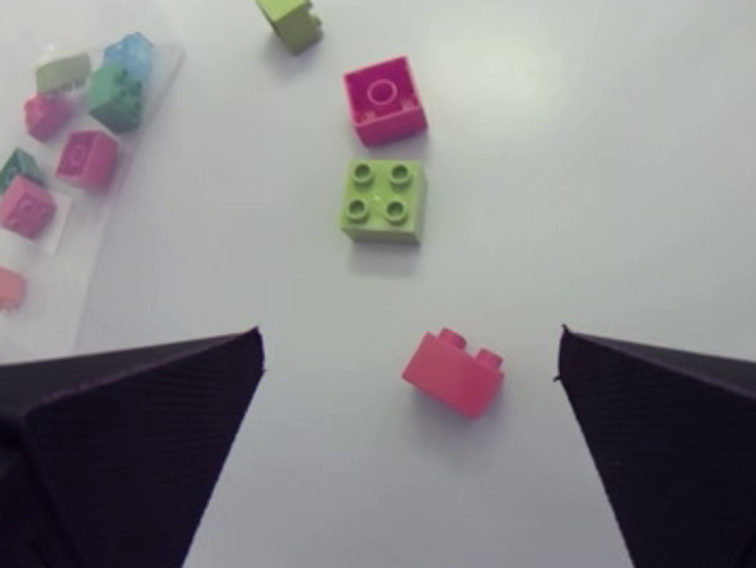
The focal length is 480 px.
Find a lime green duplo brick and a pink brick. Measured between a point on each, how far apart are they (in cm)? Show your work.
Lime green duplo brick: at (383, 186), depth ≈ 20.2 cm
Pink brick: at (460, 379), depth ≈ 16.1 cm
Difference across the image ≈ 7.5 cm
Depth difference = 20.2 − 16.1 = 4.1 cm
Total distance = √(difference across the image² + depth difference²) = √(7.5² + 4.1²) = 8.5 cm
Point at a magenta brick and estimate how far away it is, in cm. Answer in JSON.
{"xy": [28, 201], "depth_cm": 18.6}
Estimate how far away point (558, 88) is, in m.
0.224
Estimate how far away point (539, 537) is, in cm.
16.1
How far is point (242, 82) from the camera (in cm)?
26.0
